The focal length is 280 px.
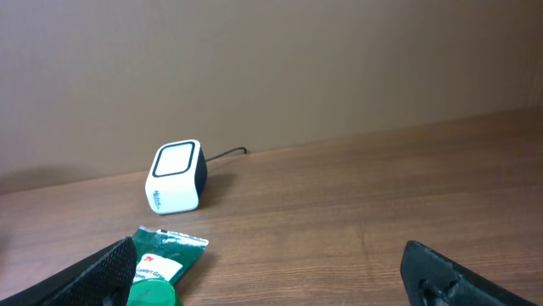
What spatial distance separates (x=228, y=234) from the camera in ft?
1.325

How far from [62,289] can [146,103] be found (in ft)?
1.984

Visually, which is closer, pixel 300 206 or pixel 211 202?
pixel 300 206

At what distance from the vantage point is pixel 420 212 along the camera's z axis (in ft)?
1.205

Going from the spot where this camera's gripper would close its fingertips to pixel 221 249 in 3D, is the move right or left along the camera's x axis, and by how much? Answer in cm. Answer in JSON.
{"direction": "left", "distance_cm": 6.5}

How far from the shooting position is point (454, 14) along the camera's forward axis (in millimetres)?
505

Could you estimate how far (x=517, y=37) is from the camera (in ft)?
1.698

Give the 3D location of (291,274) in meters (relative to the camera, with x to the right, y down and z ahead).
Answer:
(0.026, 0.141, 0.318)

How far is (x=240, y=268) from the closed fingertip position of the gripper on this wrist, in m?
0.271

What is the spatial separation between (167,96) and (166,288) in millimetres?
460

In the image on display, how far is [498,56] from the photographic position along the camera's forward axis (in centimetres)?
53.4

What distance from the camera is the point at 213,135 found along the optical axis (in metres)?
0.636

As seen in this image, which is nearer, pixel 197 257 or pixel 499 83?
pixel 197 257

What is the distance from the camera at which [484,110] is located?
0.584m

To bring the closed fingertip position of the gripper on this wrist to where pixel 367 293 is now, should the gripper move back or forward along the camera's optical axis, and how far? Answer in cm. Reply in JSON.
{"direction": "forward", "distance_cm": 18.3}

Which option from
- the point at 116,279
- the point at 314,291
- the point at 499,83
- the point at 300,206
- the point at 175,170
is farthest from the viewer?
the point at 499,83

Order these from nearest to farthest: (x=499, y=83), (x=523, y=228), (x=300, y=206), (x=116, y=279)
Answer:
(x=116, y=279), (x=523, y=228), (x=300, y=206), (x=499, y=83)

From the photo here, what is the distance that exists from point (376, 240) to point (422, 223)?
66 mm

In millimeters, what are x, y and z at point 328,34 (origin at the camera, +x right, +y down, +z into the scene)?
(116, -227, 529)

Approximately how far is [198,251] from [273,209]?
0.135 meters

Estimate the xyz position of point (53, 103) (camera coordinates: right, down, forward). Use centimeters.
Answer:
(-48.4, -11.1, 61.4)

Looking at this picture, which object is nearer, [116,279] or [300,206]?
[116,279]

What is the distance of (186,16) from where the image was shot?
52.4 centimetres

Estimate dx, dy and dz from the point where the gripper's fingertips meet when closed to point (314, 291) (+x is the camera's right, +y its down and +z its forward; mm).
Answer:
(49, 113, 196)

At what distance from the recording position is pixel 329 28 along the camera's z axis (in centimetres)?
52.4

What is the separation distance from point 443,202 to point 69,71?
0.735 metres

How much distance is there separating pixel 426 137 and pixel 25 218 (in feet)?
2.779
